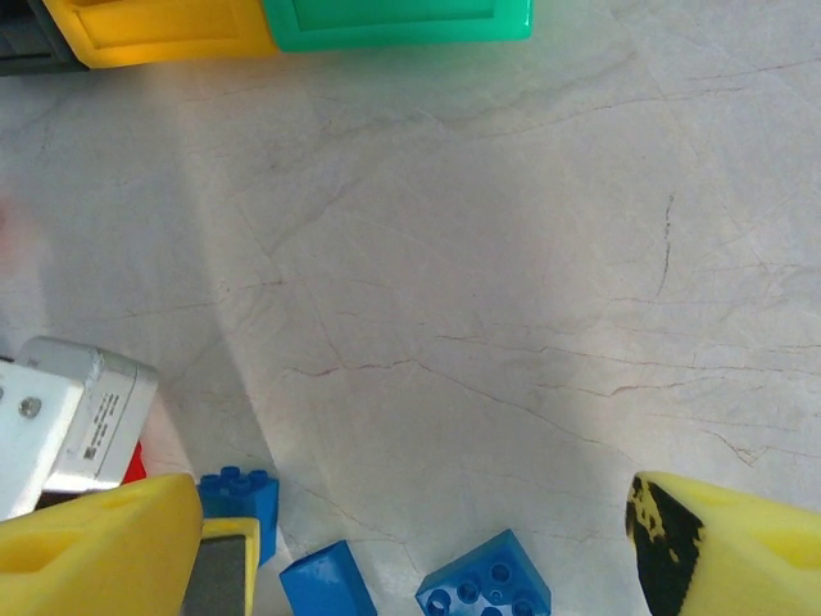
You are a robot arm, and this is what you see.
my fingertips and the blue brick located at [494, 580], less than 10 inches apart? yep
